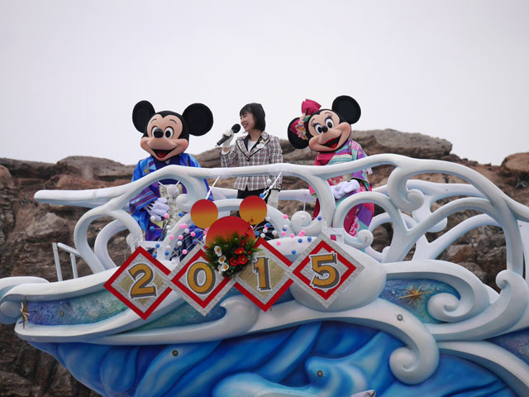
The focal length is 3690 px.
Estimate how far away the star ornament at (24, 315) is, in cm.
3280.0
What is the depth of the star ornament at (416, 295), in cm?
3220.0
